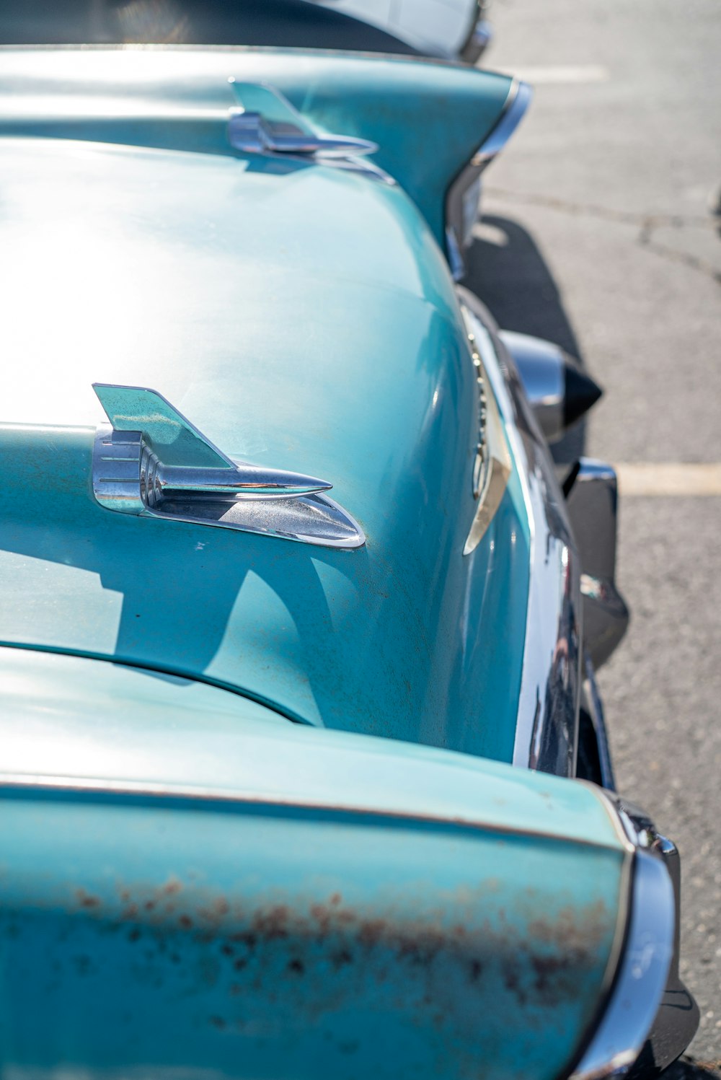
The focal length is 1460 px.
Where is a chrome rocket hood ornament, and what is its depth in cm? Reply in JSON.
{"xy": [203, 477], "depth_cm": 143.3}
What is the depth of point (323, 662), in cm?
140.8
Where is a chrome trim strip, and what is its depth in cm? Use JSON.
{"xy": [544, 578], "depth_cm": 165.8}
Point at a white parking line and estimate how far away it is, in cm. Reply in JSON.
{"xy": [562, 73], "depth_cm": 434.8}
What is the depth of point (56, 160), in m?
1.745
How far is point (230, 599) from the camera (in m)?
1.406
